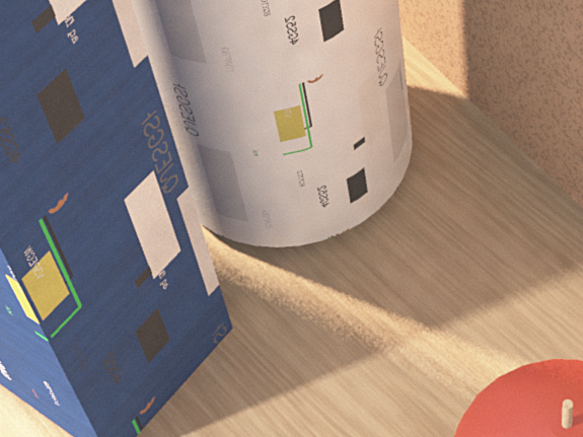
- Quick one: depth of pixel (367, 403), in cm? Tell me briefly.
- The distance between the lens and pixel (367, 403) is 42.5 cm.
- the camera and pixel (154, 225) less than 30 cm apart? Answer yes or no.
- No
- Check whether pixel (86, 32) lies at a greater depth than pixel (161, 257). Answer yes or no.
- No
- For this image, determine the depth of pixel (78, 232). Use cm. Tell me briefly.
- The estimated depth of pixel (78, 232) from the camera is 35.6 cm.
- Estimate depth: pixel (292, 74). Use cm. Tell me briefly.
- Pixel (292, 74) lies at roughly 39.3 cm from the camera.
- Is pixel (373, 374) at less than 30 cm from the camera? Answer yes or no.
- No
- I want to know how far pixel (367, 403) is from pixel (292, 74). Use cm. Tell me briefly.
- The straight-line distance between pixel (367, 403) and pixel (292, 74) is 10.3 cm.
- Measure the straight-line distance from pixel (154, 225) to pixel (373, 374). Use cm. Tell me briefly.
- A straight line from pixel (154, 225) to pixel (373, 374) would be 9.1 cm long.
